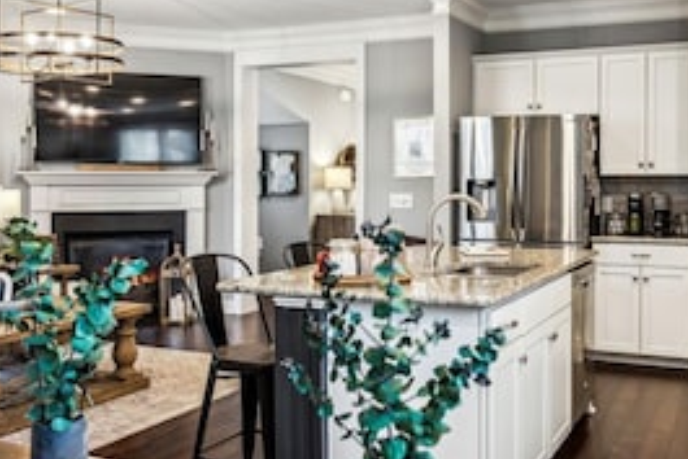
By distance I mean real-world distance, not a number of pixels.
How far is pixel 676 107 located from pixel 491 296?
140 inches

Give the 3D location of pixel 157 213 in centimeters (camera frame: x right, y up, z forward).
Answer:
(-167, 16, 734)

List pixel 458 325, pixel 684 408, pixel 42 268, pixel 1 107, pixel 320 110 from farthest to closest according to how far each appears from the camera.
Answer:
pixel 320 110 → pixel 1 107 → pixel 684 408 → pixel 458 325 → pixel 42 268

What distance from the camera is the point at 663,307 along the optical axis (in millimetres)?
5276

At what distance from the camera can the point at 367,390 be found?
675mm

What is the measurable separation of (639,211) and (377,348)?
553cm

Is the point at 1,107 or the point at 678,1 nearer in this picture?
the point at 678,1

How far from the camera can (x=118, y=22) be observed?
7.10m

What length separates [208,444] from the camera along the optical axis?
3907 mm

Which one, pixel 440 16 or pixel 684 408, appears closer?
pixel 684 408

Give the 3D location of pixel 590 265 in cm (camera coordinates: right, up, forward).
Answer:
(132, -19, 414)

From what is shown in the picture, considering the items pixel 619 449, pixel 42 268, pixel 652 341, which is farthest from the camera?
pixel 652 341

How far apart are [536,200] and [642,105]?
1042mm

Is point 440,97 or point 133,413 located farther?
point 440,97

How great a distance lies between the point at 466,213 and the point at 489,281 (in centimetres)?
281

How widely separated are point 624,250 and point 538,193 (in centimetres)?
72

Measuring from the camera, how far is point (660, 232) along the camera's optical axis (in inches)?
221

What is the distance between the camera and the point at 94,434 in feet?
13.2

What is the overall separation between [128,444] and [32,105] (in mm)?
3894

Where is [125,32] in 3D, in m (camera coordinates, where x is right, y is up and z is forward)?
(-1.93, 1.78, 7.18)

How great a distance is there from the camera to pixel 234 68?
24.1 ft

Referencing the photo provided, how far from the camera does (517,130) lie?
218 inches

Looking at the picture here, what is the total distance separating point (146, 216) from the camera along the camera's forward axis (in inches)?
288
